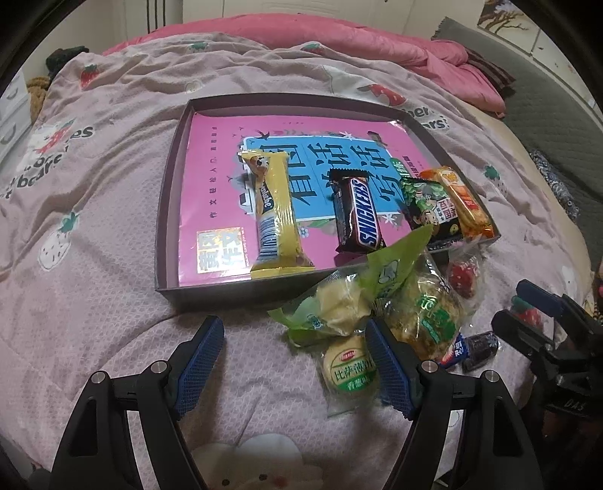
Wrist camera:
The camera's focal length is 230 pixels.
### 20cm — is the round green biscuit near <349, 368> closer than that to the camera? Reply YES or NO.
YES

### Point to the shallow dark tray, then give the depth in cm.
<172, 189>, 15.0cm

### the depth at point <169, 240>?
I'd estimate 13.3cm.

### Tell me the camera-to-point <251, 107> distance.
Looks like 23.0cm.

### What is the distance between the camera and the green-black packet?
Somewhere near 17.4cm.

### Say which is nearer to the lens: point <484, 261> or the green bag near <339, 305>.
The closer one is the green bag near <339, 305>.

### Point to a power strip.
I don't see the power strip anywhere in the frame.

